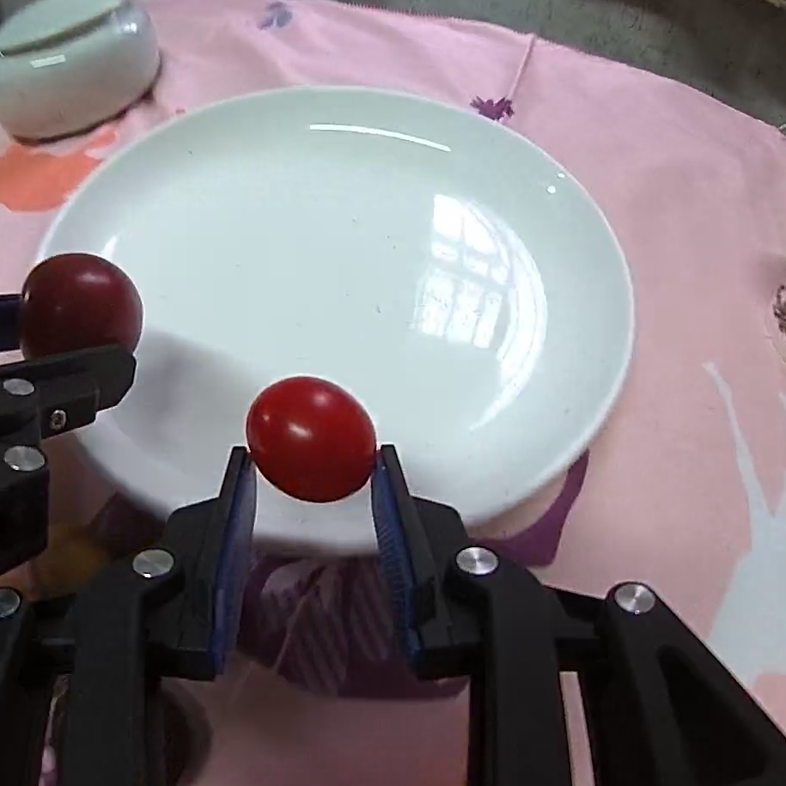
[request] What's the minimum gripper opening that fits around the small bright red tomato-like fruit at (x=311, y=426), in centimetres?
[reply] 2.9
